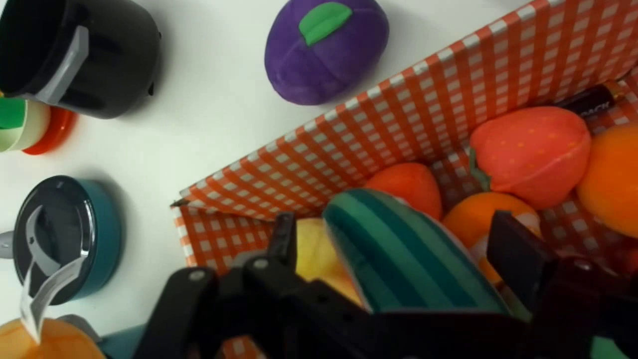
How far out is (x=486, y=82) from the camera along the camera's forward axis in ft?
0.549

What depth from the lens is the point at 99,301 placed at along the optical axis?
0.330 meters

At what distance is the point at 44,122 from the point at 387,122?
352mm

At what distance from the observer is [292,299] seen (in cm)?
9.1

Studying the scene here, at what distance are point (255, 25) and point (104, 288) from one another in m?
0.267

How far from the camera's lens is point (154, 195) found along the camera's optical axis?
318 millimetres

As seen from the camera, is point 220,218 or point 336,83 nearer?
point 220,218

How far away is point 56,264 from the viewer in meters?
0.306

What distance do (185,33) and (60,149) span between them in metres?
0.181

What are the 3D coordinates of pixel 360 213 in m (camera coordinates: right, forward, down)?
(0.017, 0.156, 0.014)

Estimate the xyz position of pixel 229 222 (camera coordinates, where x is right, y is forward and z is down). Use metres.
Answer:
(-0.052, 0.207, 0.024)

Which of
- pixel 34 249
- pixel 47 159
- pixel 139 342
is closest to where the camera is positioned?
pixel 139 342

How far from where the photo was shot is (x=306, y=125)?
0.165 metres

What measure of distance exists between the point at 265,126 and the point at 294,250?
0.159 m

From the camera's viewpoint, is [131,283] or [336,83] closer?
[336,83]

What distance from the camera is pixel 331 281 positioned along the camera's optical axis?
184mm

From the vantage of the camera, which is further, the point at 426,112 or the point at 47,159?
the point at 47,159

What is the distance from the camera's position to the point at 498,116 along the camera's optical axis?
0.199 m

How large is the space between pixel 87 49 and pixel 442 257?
0.268 m

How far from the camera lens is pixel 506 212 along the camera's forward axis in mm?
152

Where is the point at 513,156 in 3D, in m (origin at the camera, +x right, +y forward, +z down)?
(0.091, 0.172, -0.011)

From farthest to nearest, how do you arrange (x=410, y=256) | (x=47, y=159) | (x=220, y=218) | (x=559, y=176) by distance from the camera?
(x=47, y=159)
(x=220, y=218)
(x=559, y=176)
(x=410, y=256)

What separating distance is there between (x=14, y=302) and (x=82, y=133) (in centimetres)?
18.5
